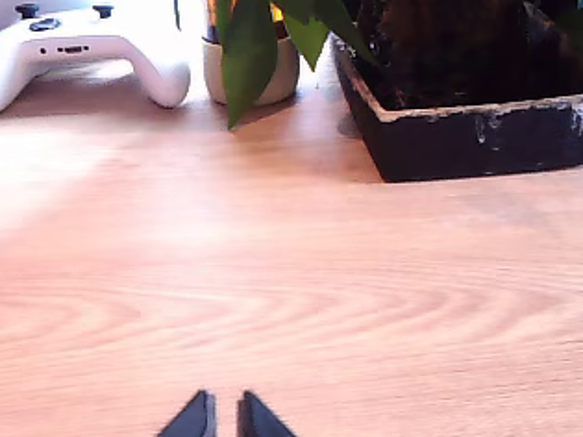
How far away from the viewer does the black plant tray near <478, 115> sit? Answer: 17.0 inches.
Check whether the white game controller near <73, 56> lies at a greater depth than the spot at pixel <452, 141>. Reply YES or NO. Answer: YES.
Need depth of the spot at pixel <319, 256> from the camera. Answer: 15.7 inches.
